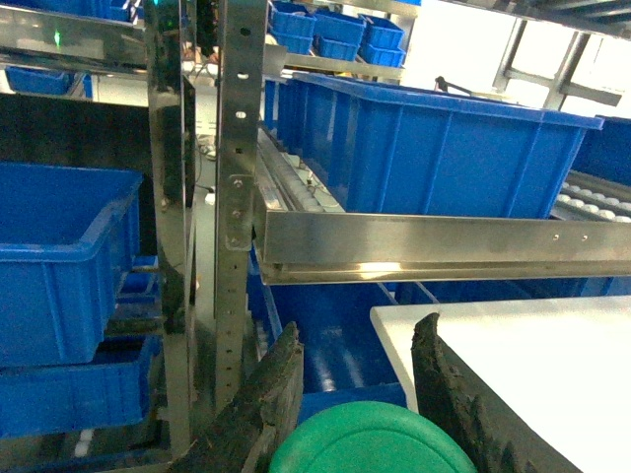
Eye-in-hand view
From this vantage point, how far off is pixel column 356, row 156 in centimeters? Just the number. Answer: 48.3
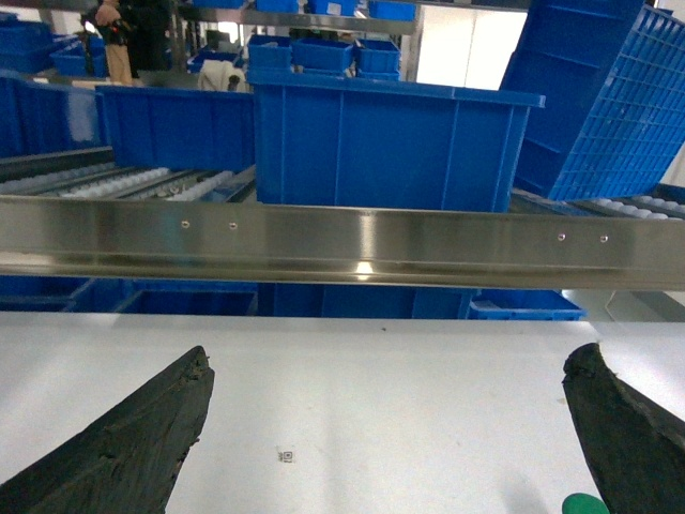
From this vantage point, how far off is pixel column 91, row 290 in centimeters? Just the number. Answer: 122.2
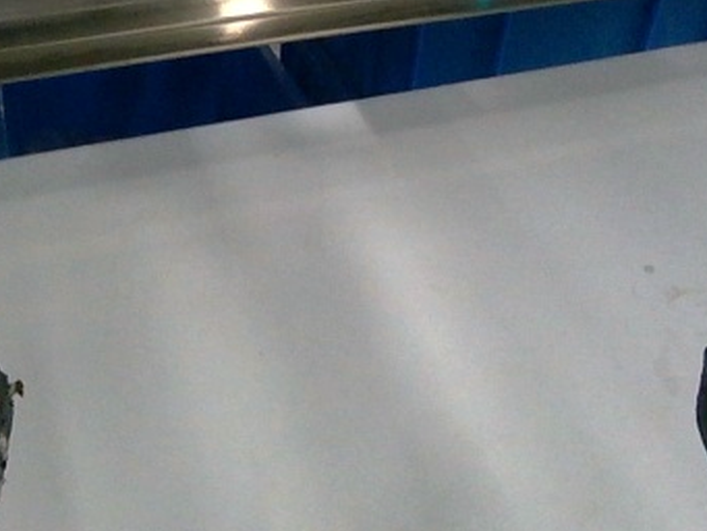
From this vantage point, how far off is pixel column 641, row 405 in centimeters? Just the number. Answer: 39.9
